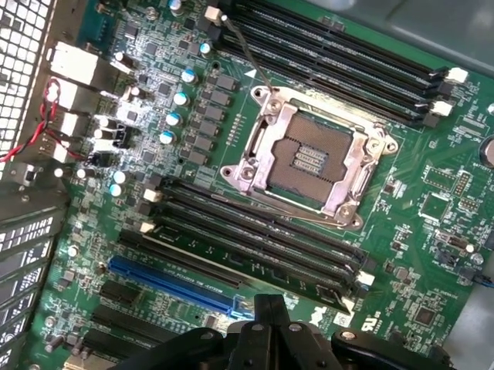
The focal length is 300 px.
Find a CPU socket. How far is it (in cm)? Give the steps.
Position in the image: (307, 163)
Opposite edges: (249, 137), (367, 183)
Apparent size = sqrt((367 - 249)^2 + (183 - 137)^2) = 127 px
Physical size: about 8.3 cm
Distance from the camera = focal length * physical size / apparent size = 300 * 8.3 / 127 = 19.6 cm
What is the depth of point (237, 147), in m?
0.204
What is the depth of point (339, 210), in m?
0.201
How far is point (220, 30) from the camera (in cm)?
17.6
